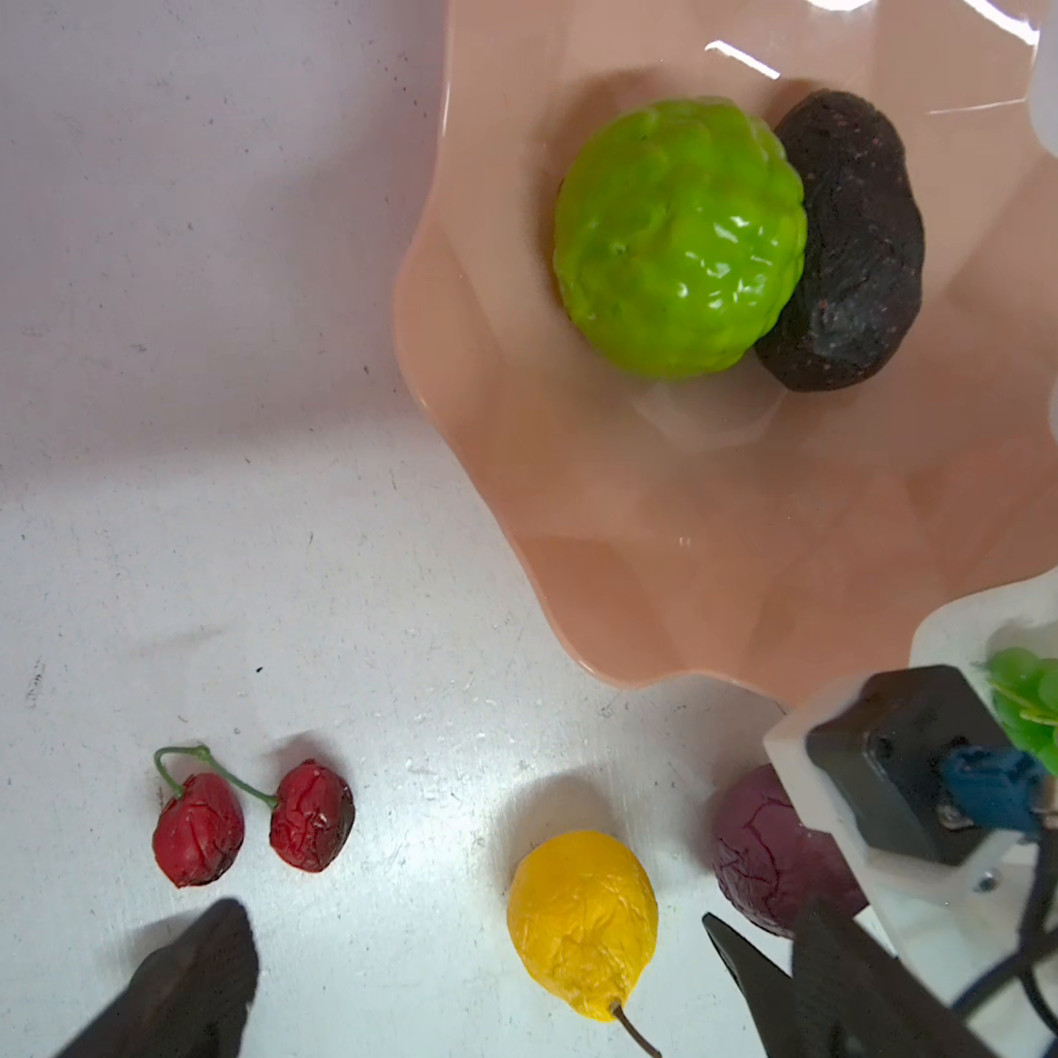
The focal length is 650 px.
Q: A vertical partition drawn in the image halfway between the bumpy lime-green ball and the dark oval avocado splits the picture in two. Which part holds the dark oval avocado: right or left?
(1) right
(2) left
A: (1) right
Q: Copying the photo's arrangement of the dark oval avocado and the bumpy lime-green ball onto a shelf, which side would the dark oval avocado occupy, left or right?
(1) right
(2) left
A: (1) right
